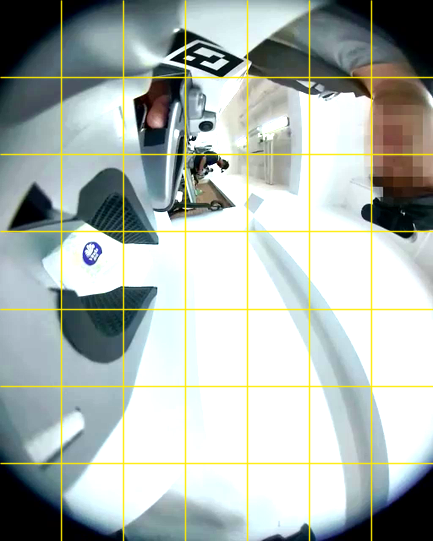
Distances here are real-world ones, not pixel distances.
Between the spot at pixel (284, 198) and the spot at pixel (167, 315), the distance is 62.8 inches.
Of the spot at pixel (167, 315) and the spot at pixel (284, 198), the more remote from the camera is the spot at pixel (284, 198).
